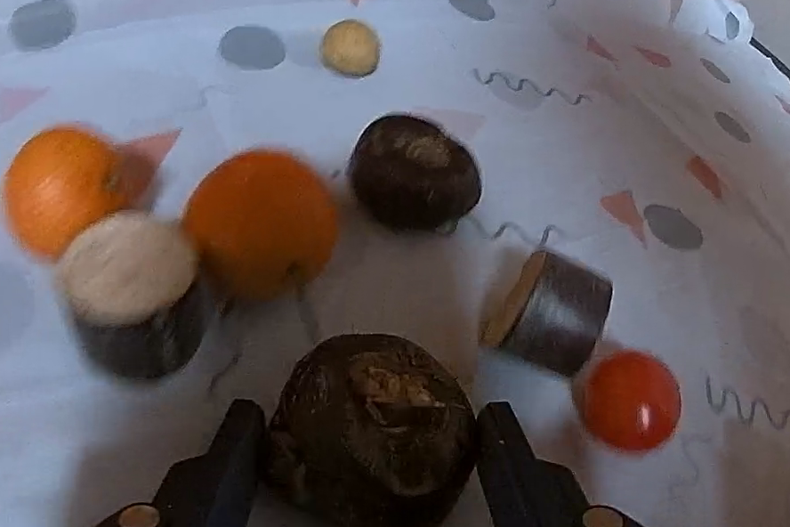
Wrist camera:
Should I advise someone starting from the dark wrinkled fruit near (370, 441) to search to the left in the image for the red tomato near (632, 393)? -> no
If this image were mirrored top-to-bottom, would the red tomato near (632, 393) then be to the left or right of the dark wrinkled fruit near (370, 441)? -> right
